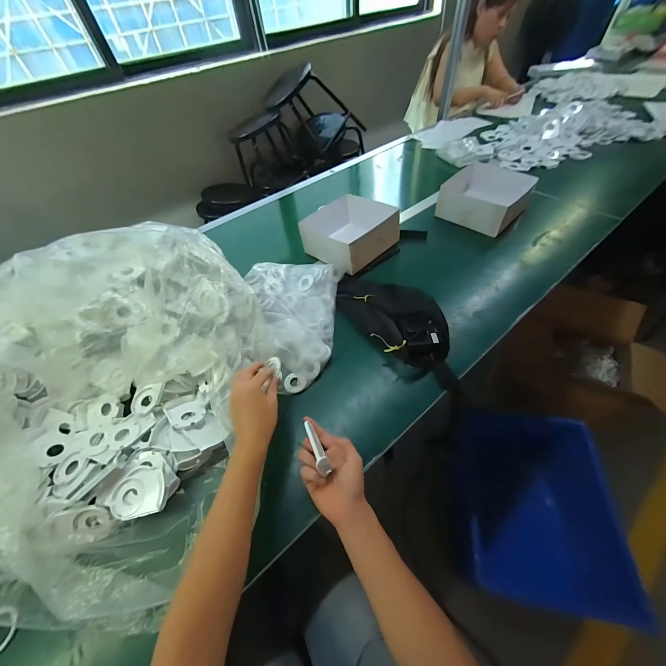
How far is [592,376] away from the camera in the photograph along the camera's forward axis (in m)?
1.243

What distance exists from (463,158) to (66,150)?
1968mm

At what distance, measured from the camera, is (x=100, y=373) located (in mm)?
565

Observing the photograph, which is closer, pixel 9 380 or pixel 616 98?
pixel 9 380

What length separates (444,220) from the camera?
0.908 m

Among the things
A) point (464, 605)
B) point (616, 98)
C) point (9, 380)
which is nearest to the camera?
point (9, 380)

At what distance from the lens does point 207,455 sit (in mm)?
480

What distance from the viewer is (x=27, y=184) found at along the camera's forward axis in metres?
1.414

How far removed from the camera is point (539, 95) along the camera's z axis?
5.139 ft

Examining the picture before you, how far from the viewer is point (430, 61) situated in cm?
160.6

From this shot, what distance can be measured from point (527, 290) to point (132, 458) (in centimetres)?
86.9

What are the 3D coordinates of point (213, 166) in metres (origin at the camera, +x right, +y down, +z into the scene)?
(-0.776, -1.077, 1.815)

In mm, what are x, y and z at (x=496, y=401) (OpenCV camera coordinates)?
(789, 330, 1349)

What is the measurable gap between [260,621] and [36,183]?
211.3 cm

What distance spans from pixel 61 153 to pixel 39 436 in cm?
170.1

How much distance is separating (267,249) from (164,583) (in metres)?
1.025

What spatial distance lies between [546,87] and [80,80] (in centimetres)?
242.9

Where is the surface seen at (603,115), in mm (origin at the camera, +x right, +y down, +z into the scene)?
(1173, -942, 1213)

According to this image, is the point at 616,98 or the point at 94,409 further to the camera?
the point at 616,98

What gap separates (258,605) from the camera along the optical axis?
0.589 m

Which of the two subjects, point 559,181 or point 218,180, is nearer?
point 559,181

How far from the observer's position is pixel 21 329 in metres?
0.527

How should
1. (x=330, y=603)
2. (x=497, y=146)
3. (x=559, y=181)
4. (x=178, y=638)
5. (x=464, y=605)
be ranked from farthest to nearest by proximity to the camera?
1. (x=497, y=146)
2. (x=559, y=181)
3. (x=464, y=605)
4. (x=330, y=603)
5. (x=178, y=638)
